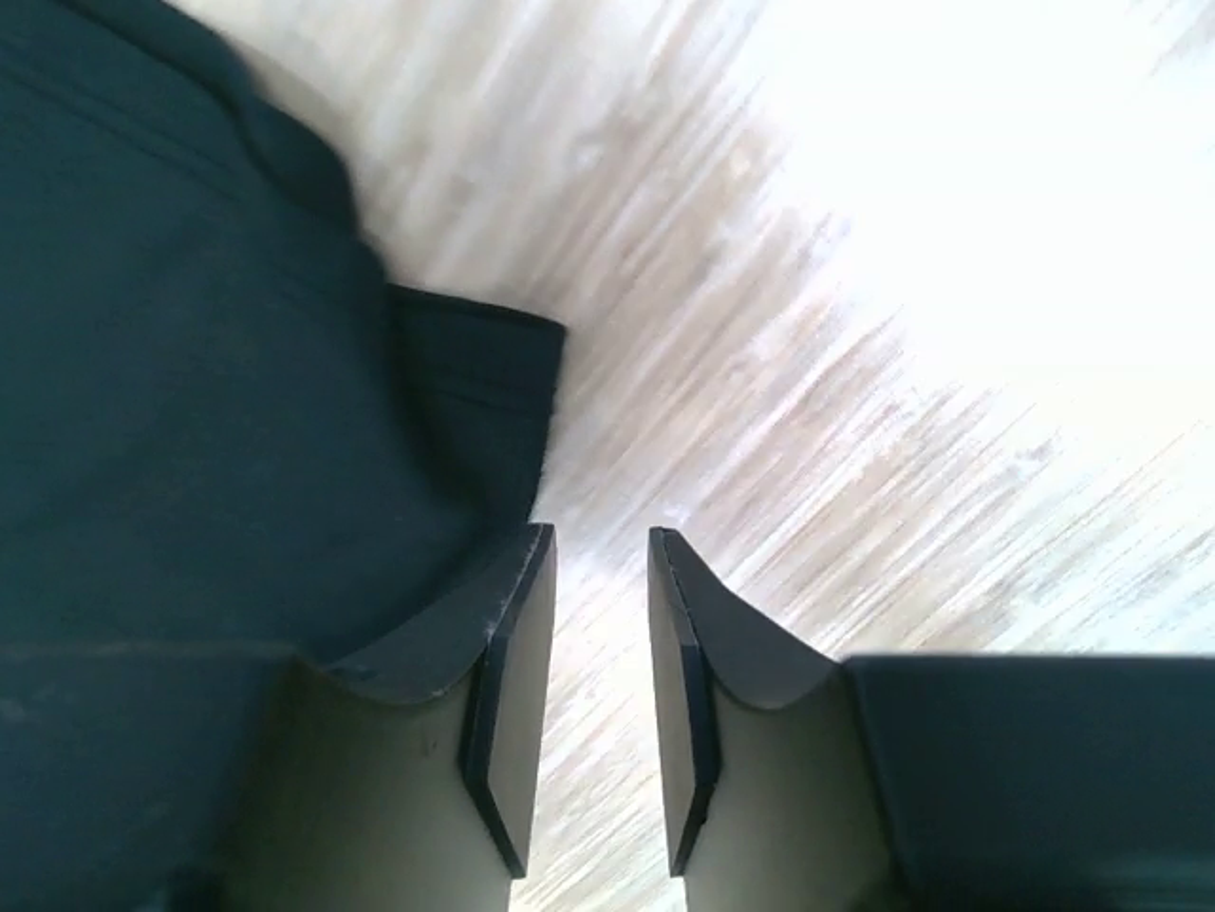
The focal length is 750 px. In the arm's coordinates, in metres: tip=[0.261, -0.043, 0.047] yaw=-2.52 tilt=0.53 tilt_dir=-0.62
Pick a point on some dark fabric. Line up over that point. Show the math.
Dark fabric: at (262, 441)
Where the gripper would land: (627, 472)
Offset right in the image: about -0.096 m
Offset up in the image: about 0.003 m
Image right, in the arm's axes = (cos(yaw), sin(yaw)) = (cos(-2.52), sin(-2.52)) = (-0.813, -0.582)
Image up, in the arm's axes = (-sin(yaw), cos(yaw)) = (0.582, -0.813)
Move = offset right * image right + offset up * image up = -0.096 * (-0.813, -0.582) + 0.003 * (0.582, -0.813) = (0.080, 0.053) m
Target = tip + move = (0.261, -0.043) + (0.080, 0.053) = (0.341, 0.010) m
Length of the move = sqrt(0.080^2 + 0.053^2) = 0.096 m
Lined up to begin with (within 0.02 m)? 0.096 >= 0.02, so no
